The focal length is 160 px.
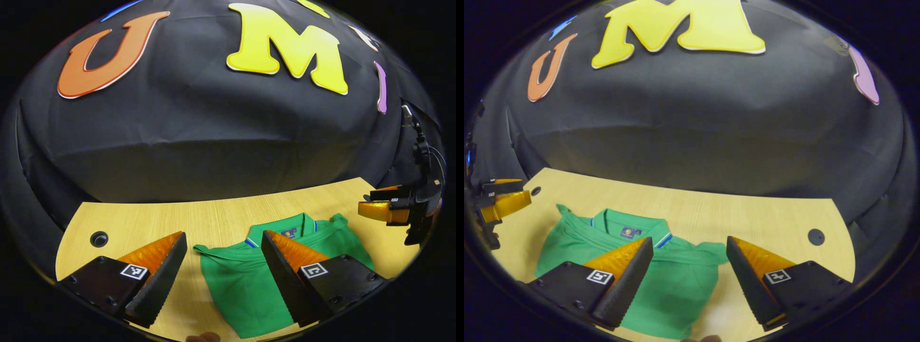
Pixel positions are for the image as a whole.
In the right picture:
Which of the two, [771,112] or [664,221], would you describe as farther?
[664,221]

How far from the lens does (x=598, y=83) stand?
22.8 cm

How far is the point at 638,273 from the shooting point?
0.084 m

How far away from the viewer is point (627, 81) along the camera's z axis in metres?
0.223

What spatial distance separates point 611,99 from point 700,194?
31.8cm

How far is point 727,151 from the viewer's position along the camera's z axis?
0.292 metres

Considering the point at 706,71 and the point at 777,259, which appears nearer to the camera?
the point at 777,259

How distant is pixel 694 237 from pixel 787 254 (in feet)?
0.628

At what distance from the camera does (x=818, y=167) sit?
273 mm

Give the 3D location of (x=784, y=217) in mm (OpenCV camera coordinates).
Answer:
(215, 119, 291)

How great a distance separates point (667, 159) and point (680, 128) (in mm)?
89

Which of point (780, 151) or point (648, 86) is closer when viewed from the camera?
point (648, 86)

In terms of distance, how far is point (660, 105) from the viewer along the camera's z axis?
0.247 metres

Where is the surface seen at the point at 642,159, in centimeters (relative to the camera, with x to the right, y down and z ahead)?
(-11.3, -3.2, 33.8)

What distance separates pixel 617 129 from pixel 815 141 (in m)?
0.421

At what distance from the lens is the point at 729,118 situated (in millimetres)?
246

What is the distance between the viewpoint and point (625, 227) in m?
0.269
